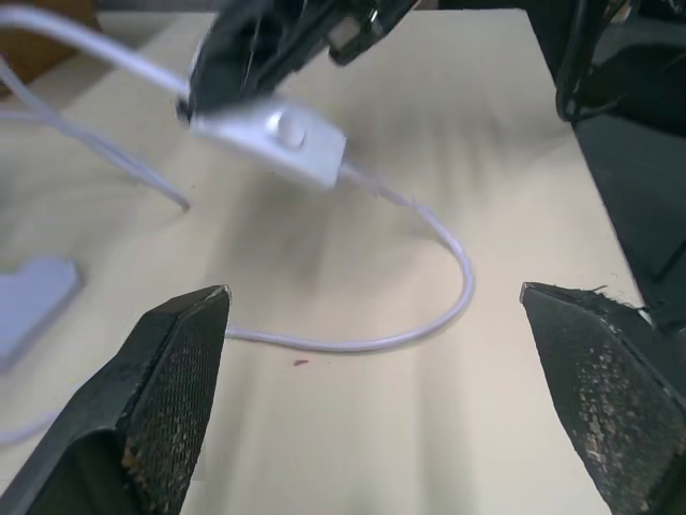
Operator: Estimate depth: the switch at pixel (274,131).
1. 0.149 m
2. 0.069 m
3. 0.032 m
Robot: 1
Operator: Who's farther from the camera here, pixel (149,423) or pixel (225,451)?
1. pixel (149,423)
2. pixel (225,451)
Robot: 2
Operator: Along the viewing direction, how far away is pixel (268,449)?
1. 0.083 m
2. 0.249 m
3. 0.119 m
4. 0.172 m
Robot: 4
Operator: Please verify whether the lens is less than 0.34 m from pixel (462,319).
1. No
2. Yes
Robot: 2
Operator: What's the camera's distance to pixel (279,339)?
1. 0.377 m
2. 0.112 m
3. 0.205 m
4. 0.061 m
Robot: 3
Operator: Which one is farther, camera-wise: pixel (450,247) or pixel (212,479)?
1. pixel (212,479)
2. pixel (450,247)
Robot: 2
